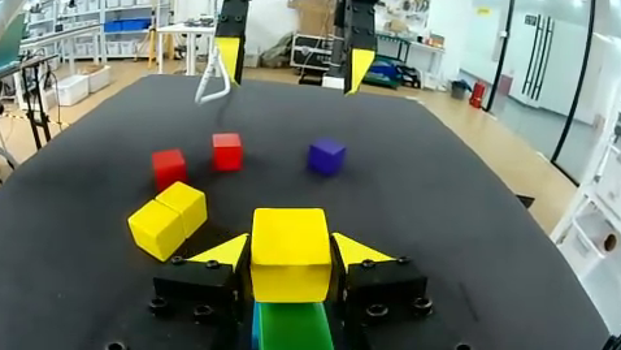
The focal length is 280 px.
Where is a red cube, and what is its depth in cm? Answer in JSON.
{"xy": [228, 146], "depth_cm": 28.4}
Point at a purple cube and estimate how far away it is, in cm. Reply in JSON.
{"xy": [328, 152], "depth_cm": 30.1}
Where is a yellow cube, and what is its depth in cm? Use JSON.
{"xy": [157, 230], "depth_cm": 16.6}
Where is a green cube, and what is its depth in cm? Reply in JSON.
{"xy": [296, 341], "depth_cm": 8.9}
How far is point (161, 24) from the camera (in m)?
3.64
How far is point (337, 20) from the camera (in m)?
2.36
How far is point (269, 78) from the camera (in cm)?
347.6
